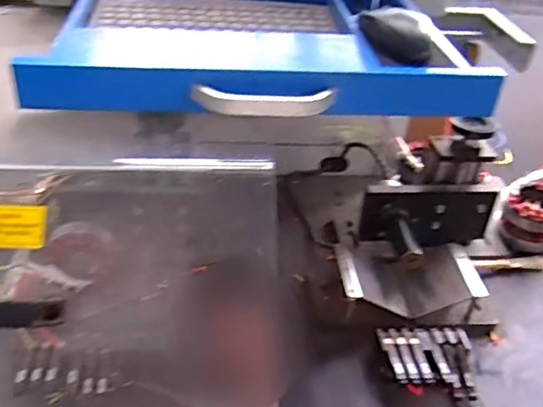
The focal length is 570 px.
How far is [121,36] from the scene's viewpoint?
1.994 ft

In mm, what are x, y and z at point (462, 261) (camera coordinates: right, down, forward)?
(261, 78, 805)

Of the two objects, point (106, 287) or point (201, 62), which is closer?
point (201, 62)

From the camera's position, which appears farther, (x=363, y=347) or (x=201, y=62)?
(x=363, y=347)

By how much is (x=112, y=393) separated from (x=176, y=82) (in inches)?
14.61

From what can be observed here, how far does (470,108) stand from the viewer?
0.601 m

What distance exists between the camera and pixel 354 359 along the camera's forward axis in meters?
0.741

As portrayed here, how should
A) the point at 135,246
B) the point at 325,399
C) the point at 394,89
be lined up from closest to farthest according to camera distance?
the point at 394,89
the point at 325,399
the point at 135,246

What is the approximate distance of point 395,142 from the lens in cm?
98.8

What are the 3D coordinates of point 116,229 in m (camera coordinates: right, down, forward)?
(-0.208, 0.035, 0.756)

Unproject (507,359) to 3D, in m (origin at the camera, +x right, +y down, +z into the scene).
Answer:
(0.299, 0.197, 0.756)

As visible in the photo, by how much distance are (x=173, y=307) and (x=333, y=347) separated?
0.223 m

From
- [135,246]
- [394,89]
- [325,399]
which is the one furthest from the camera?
[135,246]

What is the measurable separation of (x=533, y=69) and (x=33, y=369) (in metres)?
1.546

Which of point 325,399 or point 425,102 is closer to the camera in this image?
point 425,102

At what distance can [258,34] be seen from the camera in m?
0.665

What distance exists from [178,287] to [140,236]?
8.9 centimetres

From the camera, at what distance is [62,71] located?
0.525 metres

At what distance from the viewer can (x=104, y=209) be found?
0.750 m

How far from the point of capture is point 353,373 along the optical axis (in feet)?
2.397

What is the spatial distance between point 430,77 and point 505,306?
1.330 feet

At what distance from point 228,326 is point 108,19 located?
1.455 ft

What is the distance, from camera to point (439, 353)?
0.714 metres
